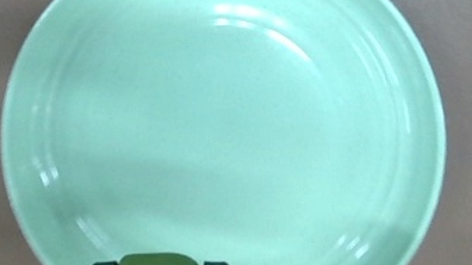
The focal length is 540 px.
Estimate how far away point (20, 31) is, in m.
0.262
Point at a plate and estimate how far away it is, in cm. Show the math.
Pixel: (221, 98)
Endpoints: (8, 80), (442, 170)
Size in the image = sqrt((442 - 8)^2 + (170 - 80)^2) = 443 px
Actual size ≈ 20.1 cm
Distance from the camera = focal length * actual size / size in the image = 540 * 20.1 / 443 = 24.5 cm
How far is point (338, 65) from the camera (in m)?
0.247
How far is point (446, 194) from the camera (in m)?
0.258
